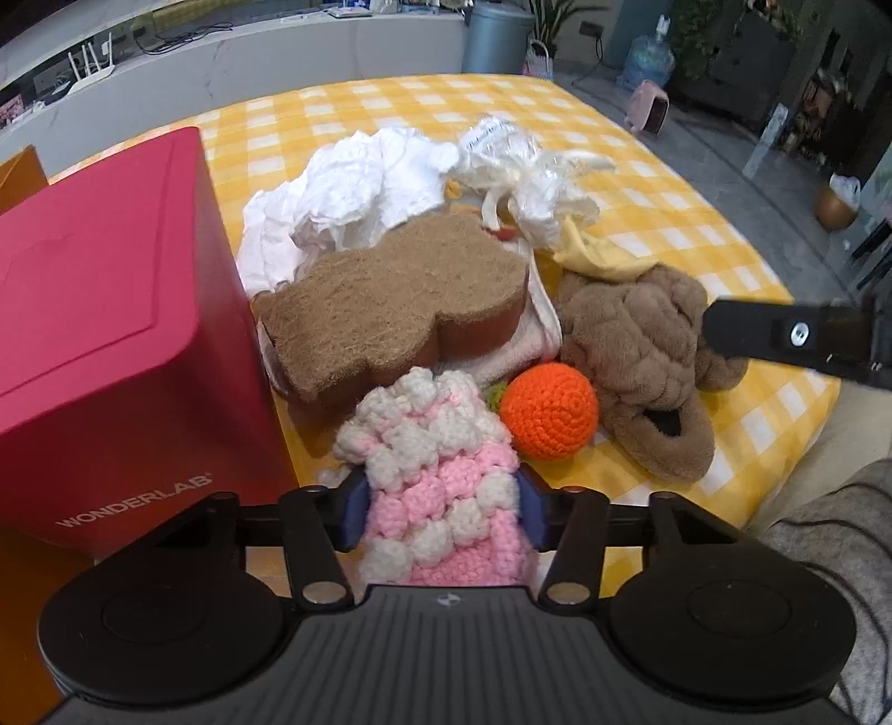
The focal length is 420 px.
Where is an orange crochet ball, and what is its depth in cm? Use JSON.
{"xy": [549, 411], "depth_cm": 15.7}
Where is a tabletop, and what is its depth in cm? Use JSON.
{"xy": [641, 184], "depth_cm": 34.8}
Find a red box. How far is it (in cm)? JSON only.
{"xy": [112, 335], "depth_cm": 6.7}
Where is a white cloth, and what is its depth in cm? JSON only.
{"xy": [346, 190], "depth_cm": 19.4}
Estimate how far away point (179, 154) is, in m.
0.10
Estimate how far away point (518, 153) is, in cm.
22.7
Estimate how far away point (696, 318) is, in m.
0.19
